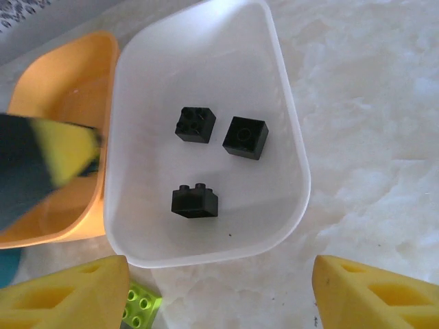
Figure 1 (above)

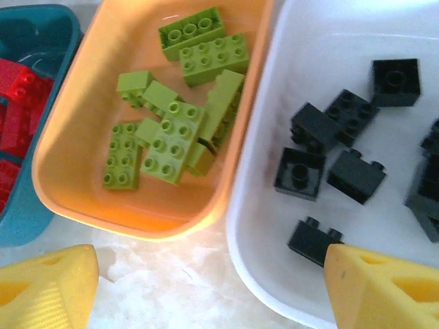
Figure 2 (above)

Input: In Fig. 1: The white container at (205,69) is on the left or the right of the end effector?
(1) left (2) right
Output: 1
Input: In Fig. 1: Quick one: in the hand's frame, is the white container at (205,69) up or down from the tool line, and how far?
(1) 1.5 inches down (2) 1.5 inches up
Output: 2
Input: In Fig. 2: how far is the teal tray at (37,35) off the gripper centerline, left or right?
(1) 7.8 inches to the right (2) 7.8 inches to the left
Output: 2
